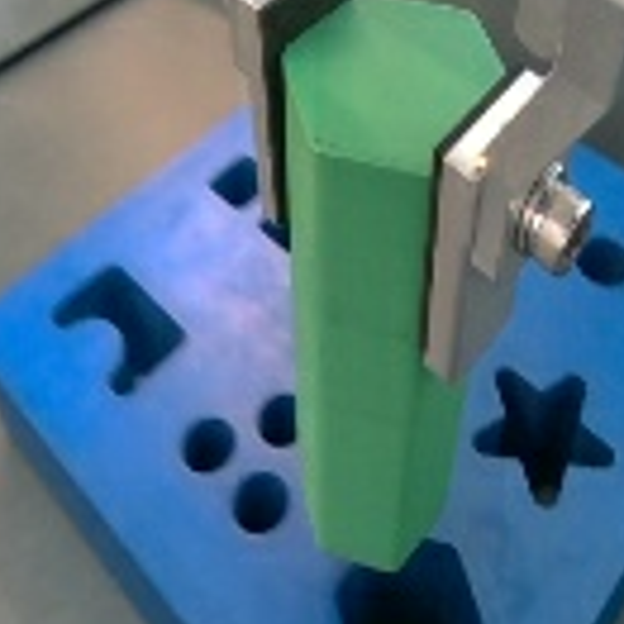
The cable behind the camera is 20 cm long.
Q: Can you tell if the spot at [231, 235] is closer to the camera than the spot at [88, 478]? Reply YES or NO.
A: NO.
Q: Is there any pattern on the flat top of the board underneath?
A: Yes, its blue surface has cut-out holes in various shapes, including a star and several circles.
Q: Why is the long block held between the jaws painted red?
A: It isn't red; the block between the jaws is green.
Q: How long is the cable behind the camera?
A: 20 cm
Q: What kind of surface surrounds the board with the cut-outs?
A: It's a plain greyish-beige surface.
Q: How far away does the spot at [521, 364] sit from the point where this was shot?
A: Approx. 25.7 centimetres.
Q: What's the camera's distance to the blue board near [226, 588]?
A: Approx. 21.6 centimetres.
